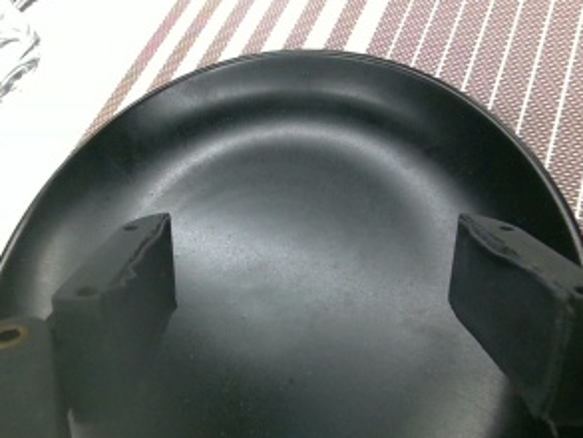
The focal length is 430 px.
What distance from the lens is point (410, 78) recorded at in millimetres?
170

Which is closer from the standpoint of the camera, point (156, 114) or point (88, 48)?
point (156, 114)

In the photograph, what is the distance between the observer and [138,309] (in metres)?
0.077

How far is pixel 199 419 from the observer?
0.147 meters

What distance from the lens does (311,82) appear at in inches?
7.41

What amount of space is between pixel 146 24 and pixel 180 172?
13.2 cm

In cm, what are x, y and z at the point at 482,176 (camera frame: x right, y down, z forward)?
(6.7, -1.5, 15.4)

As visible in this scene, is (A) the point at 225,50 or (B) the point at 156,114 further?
(A) the point at 225,50

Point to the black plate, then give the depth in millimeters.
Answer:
(303, 176), 181 millimeters

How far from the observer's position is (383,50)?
212mm

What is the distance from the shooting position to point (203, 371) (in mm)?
154

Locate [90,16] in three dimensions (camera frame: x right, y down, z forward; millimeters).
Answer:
(-138, -139, 289)

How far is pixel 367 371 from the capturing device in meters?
0.142

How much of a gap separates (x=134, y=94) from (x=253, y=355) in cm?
16.7

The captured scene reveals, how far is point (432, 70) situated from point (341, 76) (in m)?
0.048

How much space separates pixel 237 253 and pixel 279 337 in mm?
38

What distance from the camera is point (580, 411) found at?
0.071 meters

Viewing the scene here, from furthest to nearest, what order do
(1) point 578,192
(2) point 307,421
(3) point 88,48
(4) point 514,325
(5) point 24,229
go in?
(3) point 88,48 → (5) point 24,229 → (1) point 578,192 → (2) point 307,421 → (4) point 514,325
